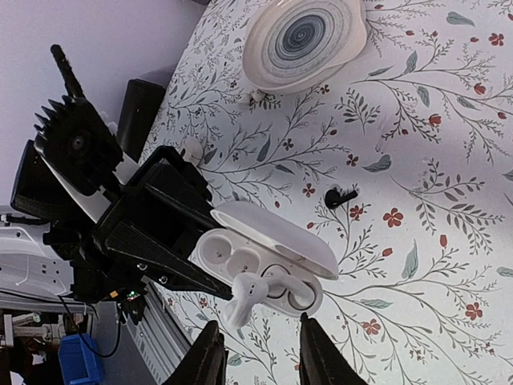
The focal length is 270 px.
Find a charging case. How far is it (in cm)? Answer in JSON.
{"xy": [260, 244], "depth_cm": 12.6}
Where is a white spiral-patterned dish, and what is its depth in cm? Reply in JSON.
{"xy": [300, 40], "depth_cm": 31.1}
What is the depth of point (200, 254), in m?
0.127
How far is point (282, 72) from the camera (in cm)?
32.0
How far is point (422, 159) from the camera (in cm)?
20.0
